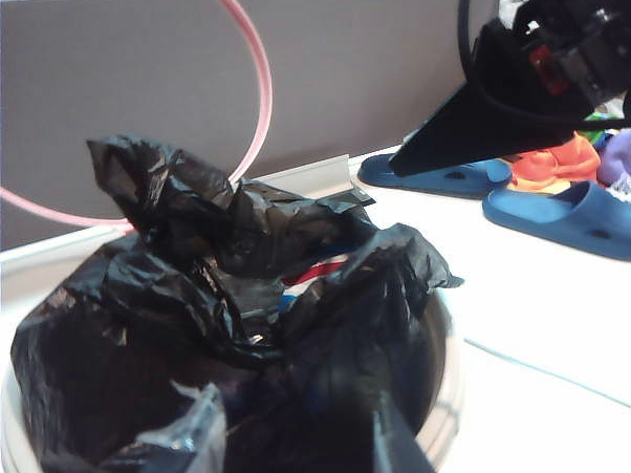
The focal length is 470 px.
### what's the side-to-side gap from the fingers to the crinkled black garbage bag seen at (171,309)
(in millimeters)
About 60 millimeters to the left.

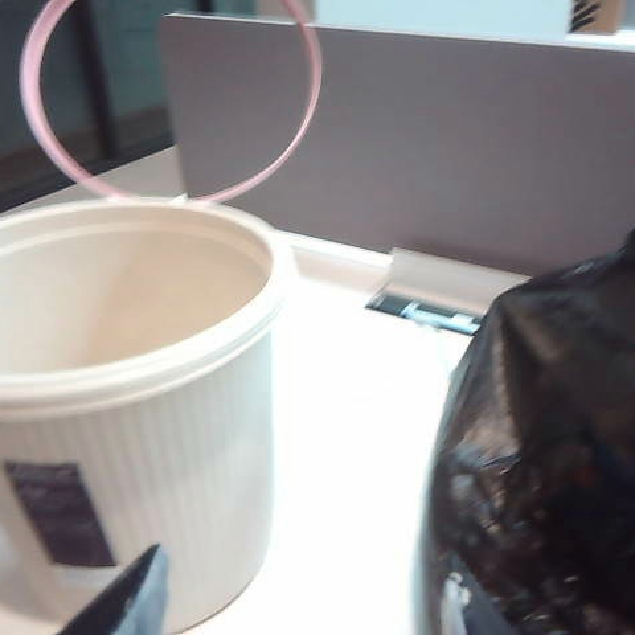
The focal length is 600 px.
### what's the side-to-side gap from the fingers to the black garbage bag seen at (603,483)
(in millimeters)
About 158 millimeters to the right.

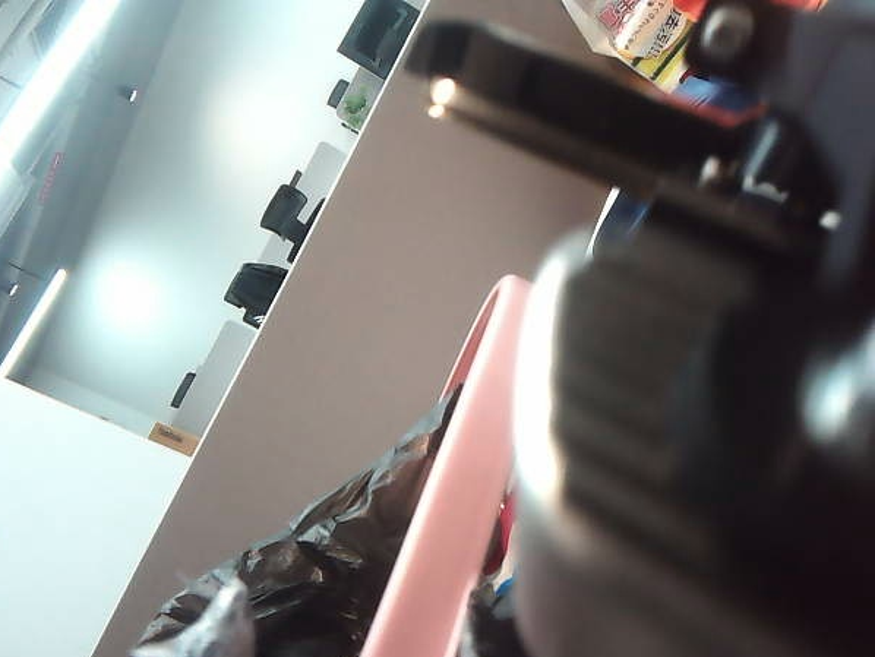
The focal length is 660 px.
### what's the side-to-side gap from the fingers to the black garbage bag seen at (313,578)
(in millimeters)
About 28 millimeters to the left.

